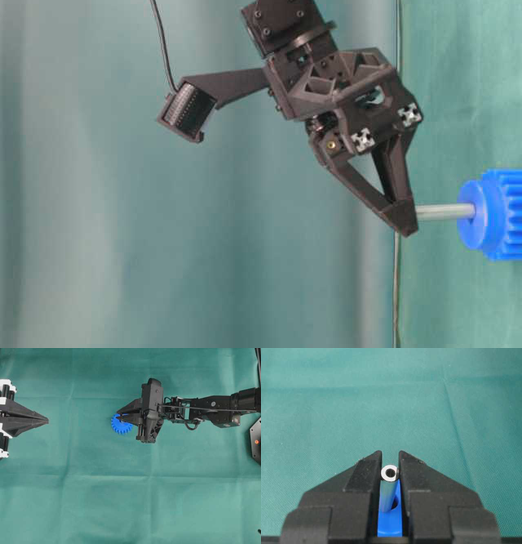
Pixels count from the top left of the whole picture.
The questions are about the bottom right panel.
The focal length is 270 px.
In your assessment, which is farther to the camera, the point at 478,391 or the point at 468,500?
the point at 478,391

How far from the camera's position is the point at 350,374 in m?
0.325

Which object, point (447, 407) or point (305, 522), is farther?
point (447, 407)

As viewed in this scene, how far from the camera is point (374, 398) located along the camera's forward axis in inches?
12.07

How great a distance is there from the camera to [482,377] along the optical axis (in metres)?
0.328

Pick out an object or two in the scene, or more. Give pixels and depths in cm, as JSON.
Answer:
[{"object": "blue gear", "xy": [391, 522], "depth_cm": 19.3}, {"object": "shaft", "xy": [389, 489], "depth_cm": 15.4}]

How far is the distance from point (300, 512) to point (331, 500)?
1.1 centimetres

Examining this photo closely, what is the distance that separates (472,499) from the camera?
91mm

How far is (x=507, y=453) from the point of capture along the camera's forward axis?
0.899 ft

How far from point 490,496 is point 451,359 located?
0.607ft

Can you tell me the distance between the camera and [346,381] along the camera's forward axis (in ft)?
1.045

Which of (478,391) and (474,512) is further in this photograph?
(478,391)

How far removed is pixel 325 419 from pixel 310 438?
0.028 metres

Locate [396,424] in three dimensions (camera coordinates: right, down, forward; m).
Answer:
(0.007, -0.028, 0.289)

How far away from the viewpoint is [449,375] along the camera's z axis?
328 millimetres

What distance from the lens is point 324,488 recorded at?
0.097 meters

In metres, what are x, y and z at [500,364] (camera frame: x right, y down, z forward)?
(0.142, -0.110, 0.340)
